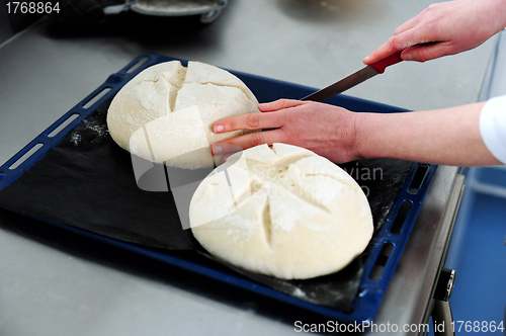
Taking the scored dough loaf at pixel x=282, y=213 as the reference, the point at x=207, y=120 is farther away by 12.8 centimetres.
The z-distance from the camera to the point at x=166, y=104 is 85.4 centimetres.
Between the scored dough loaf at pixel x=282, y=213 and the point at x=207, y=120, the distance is 19.9 centimetres.
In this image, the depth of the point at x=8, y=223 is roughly 79.1 centimetres.
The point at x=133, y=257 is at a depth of 75.7 centimetres.
